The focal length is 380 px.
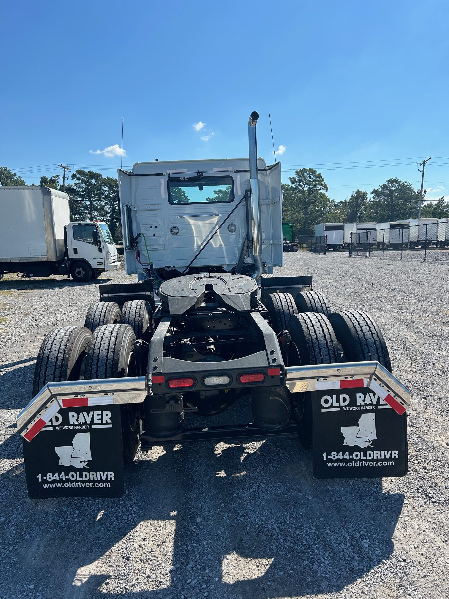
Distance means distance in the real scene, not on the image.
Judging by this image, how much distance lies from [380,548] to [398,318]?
679cm

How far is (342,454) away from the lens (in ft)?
8.86

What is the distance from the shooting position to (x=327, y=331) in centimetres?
320

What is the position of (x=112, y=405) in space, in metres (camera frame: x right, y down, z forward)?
(-0.76, 0.72, 2.57)

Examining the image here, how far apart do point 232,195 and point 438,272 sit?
14.1 m

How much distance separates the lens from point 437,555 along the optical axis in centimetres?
224

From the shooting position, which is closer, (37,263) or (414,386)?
(414,386)

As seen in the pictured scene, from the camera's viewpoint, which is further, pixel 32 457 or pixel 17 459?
pixel 17 459

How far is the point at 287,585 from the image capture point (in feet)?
6.86

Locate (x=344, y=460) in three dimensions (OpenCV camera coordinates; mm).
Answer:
(859, 1147, 2705)

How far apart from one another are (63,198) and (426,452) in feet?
59.8

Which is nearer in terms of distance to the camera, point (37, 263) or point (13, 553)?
point (13, 553)

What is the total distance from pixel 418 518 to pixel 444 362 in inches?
140

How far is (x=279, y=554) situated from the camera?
2303 mm

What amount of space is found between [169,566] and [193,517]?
1.43ft

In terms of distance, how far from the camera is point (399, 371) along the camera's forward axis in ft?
16.9

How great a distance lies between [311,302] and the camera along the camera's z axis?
470 centimetres

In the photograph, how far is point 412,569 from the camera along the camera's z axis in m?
2.16

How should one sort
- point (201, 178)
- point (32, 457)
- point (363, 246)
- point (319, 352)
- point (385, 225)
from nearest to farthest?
point (32, 457)
point (319, 352)
point (201, 178)
point (363, 246)
point (385, 225)

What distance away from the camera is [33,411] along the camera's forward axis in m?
2.46

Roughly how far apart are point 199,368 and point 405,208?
282 ft

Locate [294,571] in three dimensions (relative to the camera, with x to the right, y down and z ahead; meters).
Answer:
(0.40, 1.56, 2.18)

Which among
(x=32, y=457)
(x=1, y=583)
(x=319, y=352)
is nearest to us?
(x=1, y=583)
